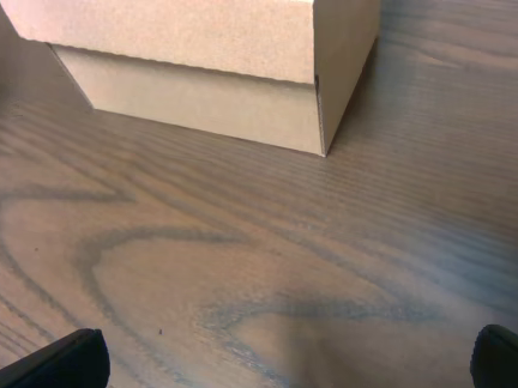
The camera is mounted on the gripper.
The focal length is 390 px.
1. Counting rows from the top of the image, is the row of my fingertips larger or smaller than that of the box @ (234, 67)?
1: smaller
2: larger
2
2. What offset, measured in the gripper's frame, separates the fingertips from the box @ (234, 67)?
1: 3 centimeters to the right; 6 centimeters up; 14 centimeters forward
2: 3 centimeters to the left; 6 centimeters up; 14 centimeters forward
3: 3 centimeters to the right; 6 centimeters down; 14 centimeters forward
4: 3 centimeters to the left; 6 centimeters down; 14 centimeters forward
2
